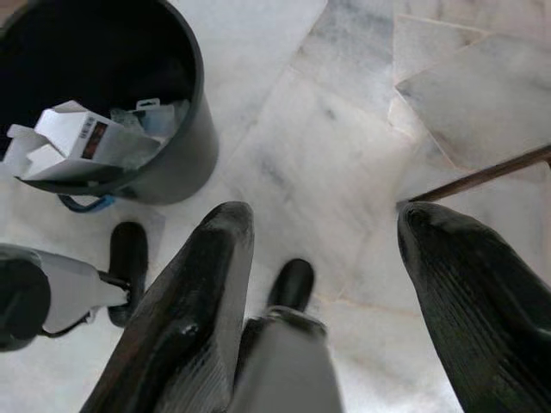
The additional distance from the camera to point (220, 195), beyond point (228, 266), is 61.5 centimeters.
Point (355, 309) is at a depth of 65.2 centimeters.
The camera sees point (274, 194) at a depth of 67.9 centimeters.
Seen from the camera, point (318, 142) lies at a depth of 68.6 centimeters.
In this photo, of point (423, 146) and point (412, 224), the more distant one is point (423, 146).
